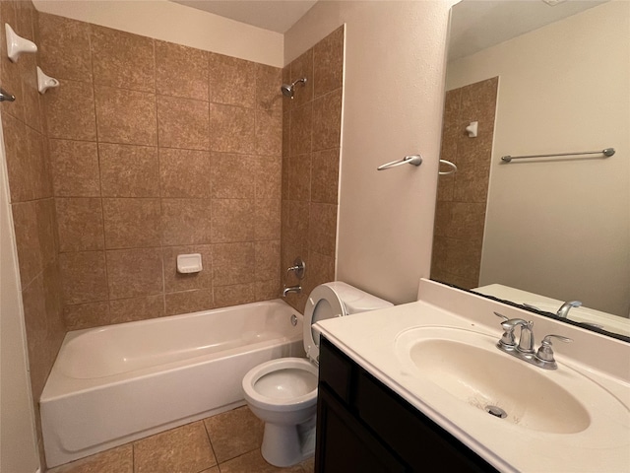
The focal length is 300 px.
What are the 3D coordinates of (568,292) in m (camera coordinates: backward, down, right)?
(-0.86, 0.16, 0.72)

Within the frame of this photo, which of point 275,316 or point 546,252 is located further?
point 275,316

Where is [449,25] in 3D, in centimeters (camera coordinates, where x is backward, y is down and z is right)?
(-110, -77, 49)

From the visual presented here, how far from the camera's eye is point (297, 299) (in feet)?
7.39

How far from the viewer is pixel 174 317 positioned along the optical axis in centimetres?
215

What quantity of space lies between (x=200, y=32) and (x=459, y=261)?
2116 mm

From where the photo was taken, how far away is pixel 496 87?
101 cm

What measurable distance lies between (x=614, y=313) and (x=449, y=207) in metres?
0.56

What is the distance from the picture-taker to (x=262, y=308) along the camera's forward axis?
2428mm

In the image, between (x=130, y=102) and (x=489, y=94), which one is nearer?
(x=489, y=94)

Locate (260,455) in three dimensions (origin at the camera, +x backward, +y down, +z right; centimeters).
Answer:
(-152, 110, -27)

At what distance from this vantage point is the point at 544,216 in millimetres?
896

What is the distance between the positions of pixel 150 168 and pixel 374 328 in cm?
176

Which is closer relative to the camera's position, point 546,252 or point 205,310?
point 546,252

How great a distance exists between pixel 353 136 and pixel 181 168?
3.93 feet

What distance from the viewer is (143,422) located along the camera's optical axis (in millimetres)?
1578

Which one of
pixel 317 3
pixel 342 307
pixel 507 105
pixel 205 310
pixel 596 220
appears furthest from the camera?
pixel 205 310

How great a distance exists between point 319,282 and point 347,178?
0.70 m

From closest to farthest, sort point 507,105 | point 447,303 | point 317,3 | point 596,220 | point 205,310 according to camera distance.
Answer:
1. point 596,220
2. point 507,105
3. point 447,303
4. point 317,3
5. point 205,310

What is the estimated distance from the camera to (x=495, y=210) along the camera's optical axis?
1030 millimetres

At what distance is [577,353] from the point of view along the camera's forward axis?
2.65ft

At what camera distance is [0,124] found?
106cm

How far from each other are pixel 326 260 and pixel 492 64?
1.24 metres
